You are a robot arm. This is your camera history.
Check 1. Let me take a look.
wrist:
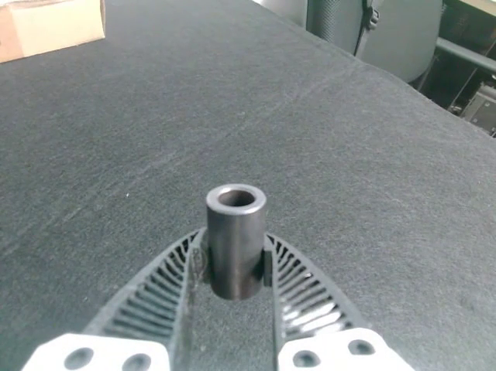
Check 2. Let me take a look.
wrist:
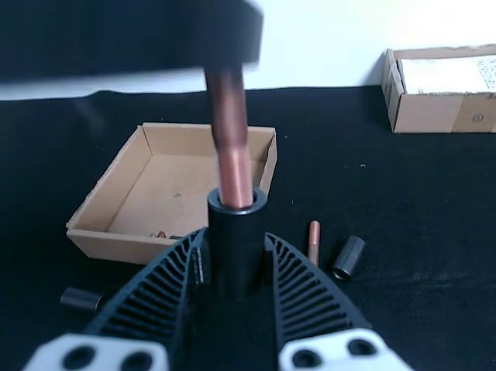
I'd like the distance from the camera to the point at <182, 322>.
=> About 0.090 m.
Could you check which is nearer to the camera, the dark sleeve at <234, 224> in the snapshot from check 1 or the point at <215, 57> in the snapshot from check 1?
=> The dark sleeve at <234, 224> in the snapshot from check 1.
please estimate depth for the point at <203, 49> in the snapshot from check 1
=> About 0.412 m.
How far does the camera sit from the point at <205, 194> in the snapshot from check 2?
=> About 0.373 m.
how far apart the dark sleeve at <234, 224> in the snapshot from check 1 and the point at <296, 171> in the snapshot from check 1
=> About 0.194 m.
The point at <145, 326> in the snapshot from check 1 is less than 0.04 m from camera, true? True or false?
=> False.
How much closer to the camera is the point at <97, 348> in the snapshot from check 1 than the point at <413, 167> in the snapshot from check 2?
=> 0.288 m.
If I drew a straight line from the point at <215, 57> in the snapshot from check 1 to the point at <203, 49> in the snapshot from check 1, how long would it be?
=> About 0.019 m.
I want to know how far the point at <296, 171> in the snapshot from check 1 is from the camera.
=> About 0.299 m.
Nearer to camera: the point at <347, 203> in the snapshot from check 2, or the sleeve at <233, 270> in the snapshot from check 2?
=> The sleeve at <233, 270> in the snapshot from check 2.
